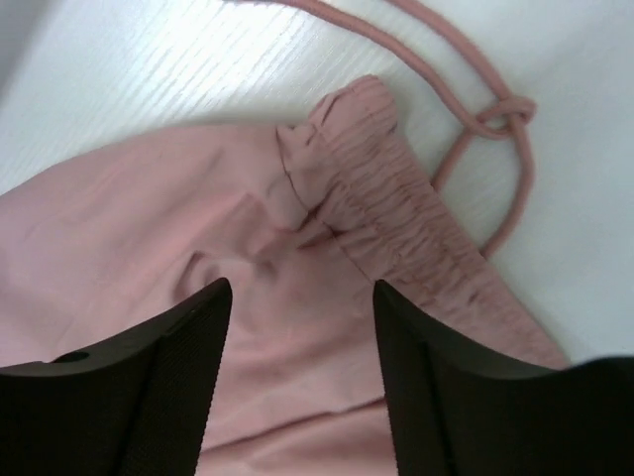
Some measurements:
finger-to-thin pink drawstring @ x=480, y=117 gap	102 millimetres
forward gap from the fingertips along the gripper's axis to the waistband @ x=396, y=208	38 millimetres
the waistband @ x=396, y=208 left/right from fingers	right by 41 millimetres
